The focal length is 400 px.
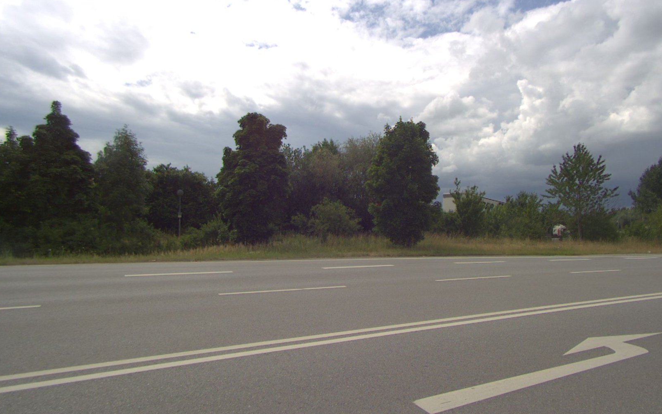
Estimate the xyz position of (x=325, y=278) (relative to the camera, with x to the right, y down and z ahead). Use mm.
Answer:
(-138, 1737, 10142)

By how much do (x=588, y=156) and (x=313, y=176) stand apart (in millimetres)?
26140

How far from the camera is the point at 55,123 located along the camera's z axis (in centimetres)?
2275

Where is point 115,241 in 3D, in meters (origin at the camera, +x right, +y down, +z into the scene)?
(-11.66, 1.77, 21.53)

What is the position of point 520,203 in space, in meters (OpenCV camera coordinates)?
(19.67, -0.38, 42.68)

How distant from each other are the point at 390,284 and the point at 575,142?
1486 inches

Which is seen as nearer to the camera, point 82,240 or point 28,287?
point 28,287

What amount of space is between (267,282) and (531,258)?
13281 mm

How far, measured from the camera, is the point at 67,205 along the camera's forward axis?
868 inches

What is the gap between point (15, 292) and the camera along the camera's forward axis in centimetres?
742

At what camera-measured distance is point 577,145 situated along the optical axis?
39357 millimetres

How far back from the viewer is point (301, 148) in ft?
122

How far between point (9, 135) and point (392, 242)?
75.1ft

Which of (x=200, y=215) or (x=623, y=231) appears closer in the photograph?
(x=200, y=215)

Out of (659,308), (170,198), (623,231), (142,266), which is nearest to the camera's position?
(659,308)

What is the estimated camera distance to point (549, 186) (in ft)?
131

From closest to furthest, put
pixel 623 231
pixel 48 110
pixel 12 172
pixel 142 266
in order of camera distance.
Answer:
1. pixel 142 266
2. pixel 12 172
3. pixel 48 110
4. pixel 623 231

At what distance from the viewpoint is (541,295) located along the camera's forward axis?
28.2ft

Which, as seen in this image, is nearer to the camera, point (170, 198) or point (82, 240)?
point (82, 240)

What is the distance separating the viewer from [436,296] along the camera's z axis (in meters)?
8.10

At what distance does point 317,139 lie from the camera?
136 feet

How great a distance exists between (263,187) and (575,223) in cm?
3139

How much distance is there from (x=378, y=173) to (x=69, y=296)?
20.9 meters
